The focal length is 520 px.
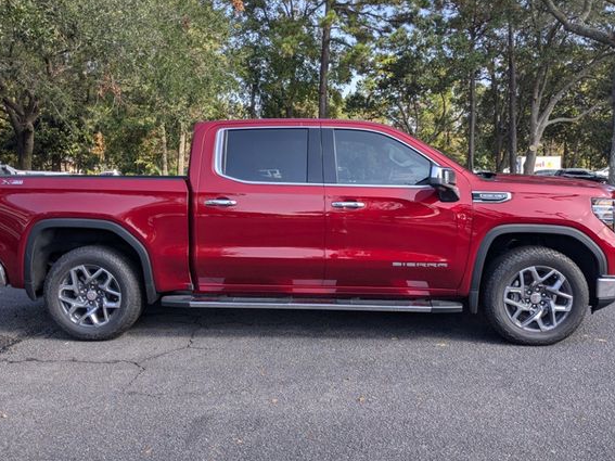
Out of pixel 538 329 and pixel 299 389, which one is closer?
pixel 299 389

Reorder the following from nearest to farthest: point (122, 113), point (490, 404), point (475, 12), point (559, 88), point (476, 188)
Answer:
point (490, 404) → point (476, 188) → point (122, 113) → point (475, 12) → point (559, 88)

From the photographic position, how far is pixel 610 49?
2008 cm

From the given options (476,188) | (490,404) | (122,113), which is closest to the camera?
(490,404)

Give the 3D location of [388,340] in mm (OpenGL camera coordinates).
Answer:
(721, -972, -4663)

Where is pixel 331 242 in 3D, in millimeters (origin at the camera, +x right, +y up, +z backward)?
(200, -100, -4388)

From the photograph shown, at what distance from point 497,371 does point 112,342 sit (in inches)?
127

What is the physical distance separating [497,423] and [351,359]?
1.27m

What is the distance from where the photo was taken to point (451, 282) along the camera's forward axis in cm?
444

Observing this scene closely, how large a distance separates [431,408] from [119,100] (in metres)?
12.7

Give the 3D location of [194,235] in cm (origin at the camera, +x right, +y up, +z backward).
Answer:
(-97, -5, -444)

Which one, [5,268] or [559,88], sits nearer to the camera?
[5,268]

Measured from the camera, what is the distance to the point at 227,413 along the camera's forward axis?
10.9ft

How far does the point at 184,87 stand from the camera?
16.0m

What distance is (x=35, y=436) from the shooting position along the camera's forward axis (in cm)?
303

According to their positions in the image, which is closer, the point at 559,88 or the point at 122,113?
the point at 122,113

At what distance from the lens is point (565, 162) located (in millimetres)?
52471

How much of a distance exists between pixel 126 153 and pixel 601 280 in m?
26.3

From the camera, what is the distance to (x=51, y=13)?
35.1 ft

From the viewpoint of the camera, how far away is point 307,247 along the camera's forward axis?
4.41 meters

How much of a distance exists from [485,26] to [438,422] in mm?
20906

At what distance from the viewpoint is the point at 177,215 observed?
4.42m

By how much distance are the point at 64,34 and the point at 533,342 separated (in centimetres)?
1122
